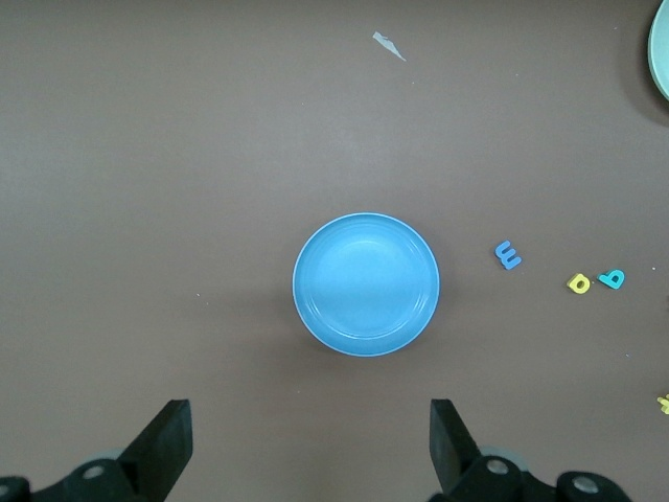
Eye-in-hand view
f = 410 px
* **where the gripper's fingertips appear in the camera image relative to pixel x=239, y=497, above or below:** Above
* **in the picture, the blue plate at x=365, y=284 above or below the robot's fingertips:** Above
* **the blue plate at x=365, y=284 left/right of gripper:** Right
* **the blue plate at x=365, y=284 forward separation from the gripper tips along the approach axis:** 0.400 metres
